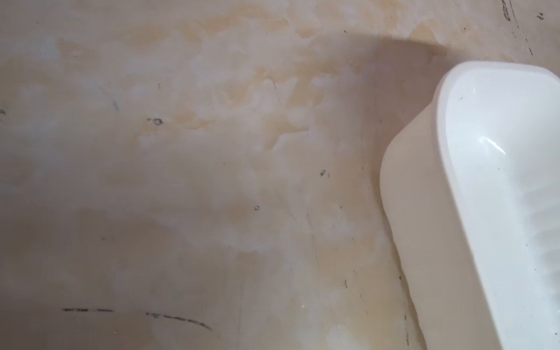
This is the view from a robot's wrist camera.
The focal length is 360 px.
[INFO] camera range to the bin seen at column 526, row 239: 9.5 inches
[INFO] camera distance point column 486, row 128 minus point column 6, row 41: 3.0 inches
[INFO] depth order point column 331, row 232 vs point column 149, row 259 - farther: Point column 331, row 232
[INFO] distance camera to point column 328, row 98: 8.7 inches
[INFO] point column 98, row 203 observed depth: 6.4 inches
